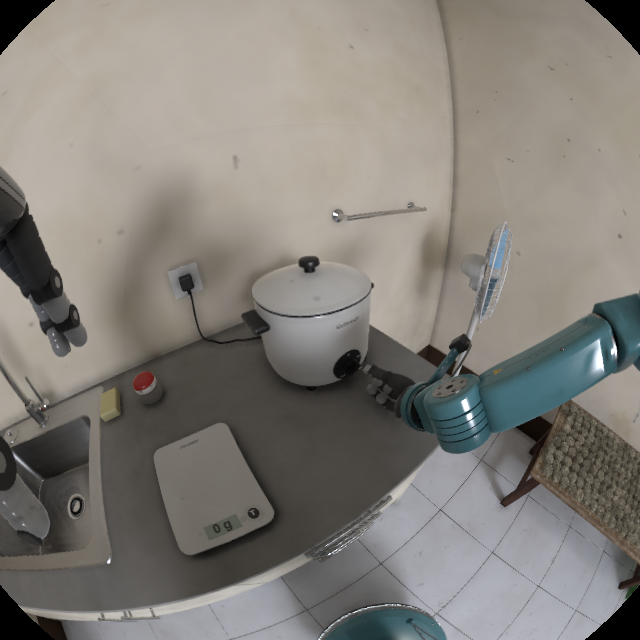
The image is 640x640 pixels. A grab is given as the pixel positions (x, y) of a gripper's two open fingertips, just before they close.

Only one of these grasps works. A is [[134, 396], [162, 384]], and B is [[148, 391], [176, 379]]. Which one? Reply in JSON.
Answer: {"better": "A", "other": "finger_hits_object"}

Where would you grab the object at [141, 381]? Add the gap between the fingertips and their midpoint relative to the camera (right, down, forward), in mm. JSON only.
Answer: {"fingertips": [[135, 397], [160, 378]], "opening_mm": 81, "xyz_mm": [-409, 162, 483]}

